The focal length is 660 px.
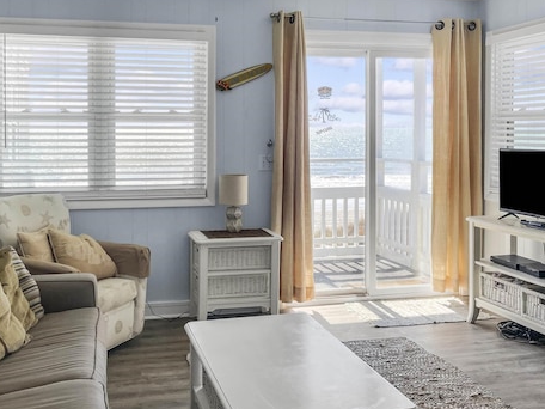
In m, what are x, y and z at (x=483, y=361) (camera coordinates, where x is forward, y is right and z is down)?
(4.01, 1.27, 0.95)

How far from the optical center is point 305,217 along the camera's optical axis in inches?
205

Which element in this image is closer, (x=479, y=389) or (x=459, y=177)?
(x=479, y=389)

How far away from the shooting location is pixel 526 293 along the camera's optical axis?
4.28m

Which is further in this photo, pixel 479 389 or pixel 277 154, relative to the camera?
pixel 277 154

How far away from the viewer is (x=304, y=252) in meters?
5.21

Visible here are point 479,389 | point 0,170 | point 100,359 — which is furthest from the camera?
point 0,170

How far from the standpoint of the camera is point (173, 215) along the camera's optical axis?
5.02 meters

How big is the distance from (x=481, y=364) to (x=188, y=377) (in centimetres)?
175

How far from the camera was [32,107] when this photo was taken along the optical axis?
4683 millimetres

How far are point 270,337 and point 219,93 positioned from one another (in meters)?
2.64

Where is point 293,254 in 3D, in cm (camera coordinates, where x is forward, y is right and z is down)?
(518, 16, 39)

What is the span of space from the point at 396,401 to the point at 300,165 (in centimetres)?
313

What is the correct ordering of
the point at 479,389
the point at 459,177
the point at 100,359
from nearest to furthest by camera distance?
the point at 100,359
the point at 479,389
the point at 459,177

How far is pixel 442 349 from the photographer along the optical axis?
13.9 feet

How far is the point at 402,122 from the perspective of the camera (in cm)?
559

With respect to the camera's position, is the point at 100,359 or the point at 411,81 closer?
the point at 100,359

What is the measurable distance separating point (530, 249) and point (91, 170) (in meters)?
3.34

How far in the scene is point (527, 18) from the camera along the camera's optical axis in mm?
5085

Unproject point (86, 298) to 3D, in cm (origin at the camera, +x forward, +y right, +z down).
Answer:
(339, -98, 49)

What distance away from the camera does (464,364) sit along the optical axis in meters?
3.96

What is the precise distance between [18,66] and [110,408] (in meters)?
2.67

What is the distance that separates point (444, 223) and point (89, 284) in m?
3.17
